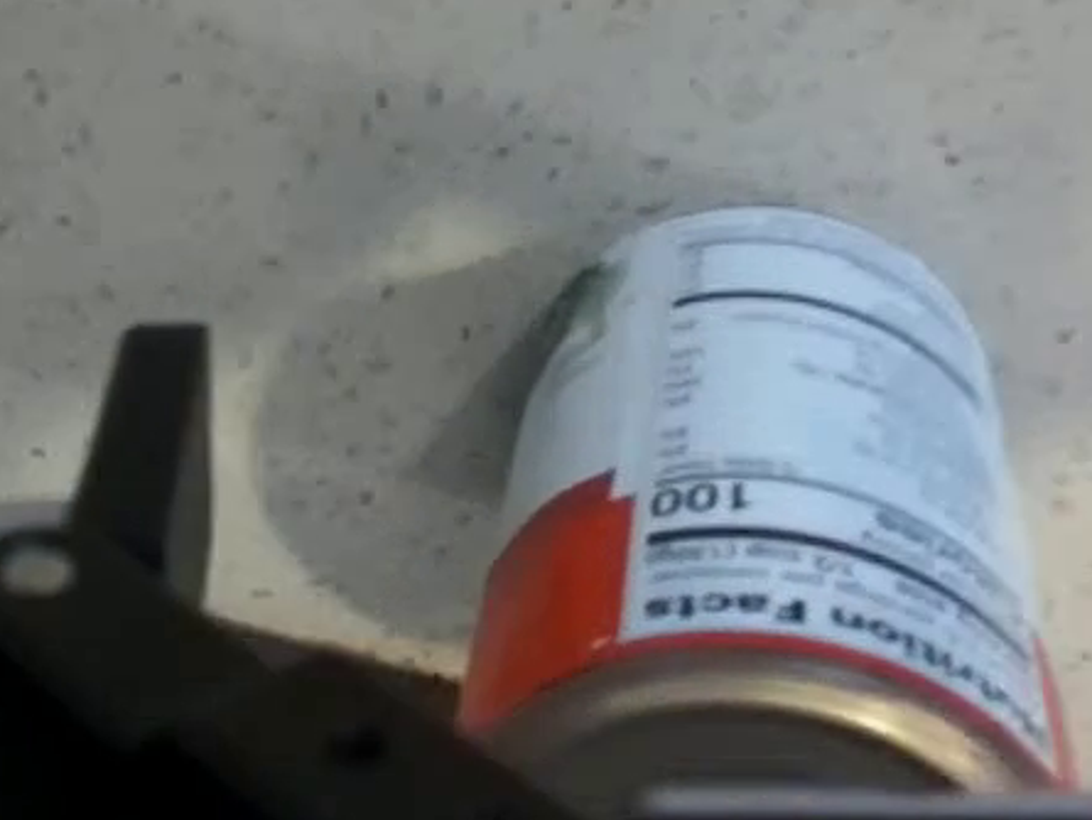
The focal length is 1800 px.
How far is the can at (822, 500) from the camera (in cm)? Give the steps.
True size ≈ 6.6 cm
Edges: (501, 512), (1014, 494)
Size in the image = √((1014 − 501)² + (512 − 494)²) = 513 px
Depth = focal length × true size ÷ size in the image = 1800 × 6.6 ÷ 513 = 23.2 cm
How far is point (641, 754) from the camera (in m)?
0.188
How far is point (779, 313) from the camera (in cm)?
25.1
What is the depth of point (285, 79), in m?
0.290
